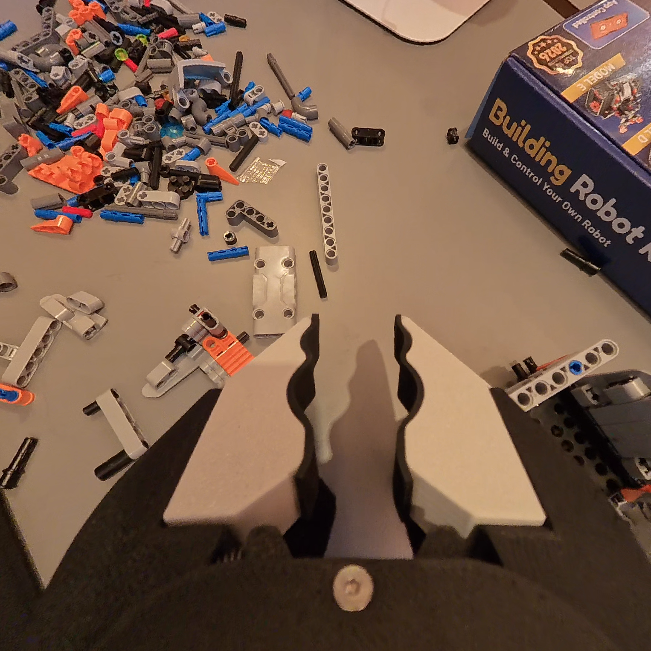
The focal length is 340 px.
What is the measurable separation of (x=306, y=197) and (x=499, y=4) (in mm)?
256

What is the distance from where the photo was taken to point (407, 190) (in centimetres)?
23.7

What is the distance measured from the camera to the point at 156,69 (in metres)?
0.277

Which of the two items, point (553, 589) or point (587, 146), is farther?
point (587, 146)

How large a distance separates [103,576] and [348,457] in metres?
0.135

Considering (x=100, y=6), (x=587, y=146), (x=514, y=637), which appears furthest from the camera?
(x=100, y=6)

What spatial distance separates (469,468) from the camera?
0.218ft

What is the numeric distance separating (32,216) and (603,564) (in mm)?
310

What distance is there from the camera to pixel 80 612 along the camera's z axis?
5.0 cm

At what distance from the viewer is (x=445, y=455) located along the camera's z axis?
7.0 cm

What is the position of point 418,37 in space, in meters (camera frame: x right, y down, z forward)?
(0.076, -0.225, 0.285)

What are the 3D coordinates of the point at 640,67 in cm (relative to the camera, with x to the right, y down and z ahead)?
(17.6, -14.3, 18.7)

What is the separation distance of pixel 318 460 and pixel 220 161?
0.676 feet

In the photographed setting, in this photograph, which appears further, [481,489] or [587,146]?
[587,146]

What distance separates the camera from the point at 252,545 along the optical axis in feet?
0.186

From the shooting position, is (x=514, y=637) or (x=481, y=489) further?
(x=481, y=489)

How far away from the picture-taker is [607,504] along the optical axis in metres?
0.058

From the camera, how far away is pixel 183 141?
250mm

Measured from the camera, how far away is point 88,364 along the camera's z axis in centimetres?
20.1

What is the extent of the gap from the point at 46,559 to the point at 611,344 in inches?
10.67

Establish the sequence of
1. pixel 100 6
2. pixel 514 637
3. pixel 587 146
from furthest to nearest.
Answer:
pixel 100 6 → pixel 587 146 → pixel 514 637

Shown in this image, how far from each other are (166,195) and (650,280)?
11.53 inches

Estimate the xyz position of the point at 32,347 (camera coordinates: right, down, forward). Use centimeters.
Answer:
(-15.3, 1.3, 19.8)
